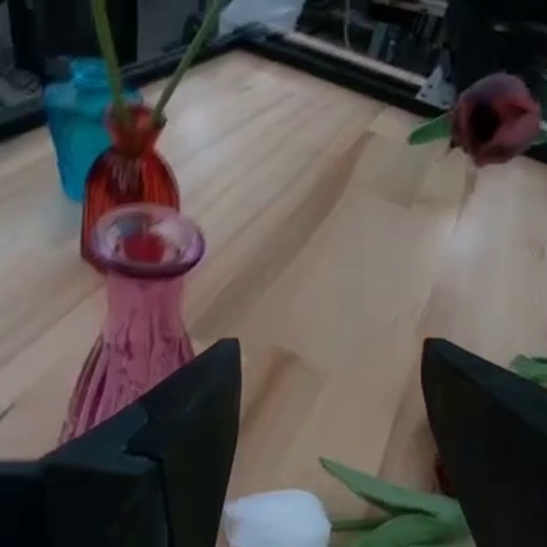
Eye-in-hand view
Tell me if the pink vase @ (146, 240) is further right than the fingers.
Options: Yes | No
No
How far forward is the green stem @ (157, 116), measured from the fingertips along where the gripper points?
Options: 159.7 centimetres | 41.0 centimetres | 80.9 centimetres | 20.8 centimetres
20.8 centimetres
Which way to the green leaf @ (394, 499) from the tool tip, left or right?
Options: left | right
right
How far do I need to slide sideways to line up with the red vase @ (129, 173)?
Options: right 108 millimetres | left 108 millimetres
left 108 millimetres
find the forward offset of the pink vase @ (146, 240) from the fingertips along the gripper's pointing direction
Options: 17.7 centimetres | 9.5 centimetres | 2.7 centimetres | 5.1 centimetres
5.1 centimetres
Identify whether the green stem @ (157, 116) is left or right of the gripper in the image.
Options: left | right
left
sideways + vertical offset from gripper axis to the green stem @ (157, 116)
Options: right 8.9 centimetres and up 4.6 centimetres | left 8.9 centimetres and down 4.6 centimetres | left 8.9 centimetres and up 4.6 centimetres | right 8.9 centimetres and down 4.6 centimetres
left 8.9 centimetres and up 4.6 centimetres
